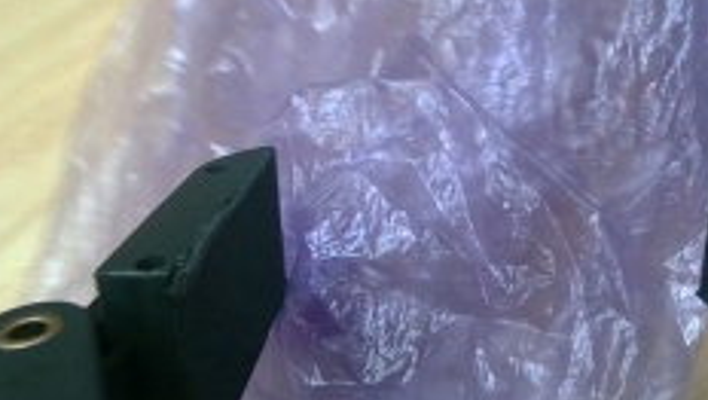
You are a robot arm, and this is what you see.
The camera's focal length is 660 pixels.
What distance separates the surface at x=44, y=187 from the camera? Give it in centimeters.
Estimated at 15.6 centimeters.
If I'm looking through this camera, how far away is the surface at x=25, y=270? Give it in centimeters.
14.1 centimeters.
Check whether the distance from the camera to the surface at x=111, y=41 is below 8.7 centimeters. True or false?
False.
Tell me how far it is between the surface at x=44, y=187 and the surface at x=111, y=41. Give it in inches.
Roughly 1.8 inches.
